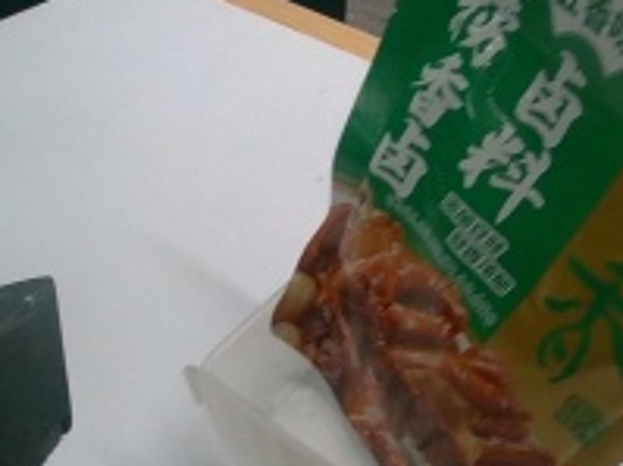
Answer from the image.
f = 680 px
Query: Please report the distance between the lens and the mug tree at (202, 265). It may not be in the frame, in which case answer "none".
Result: none
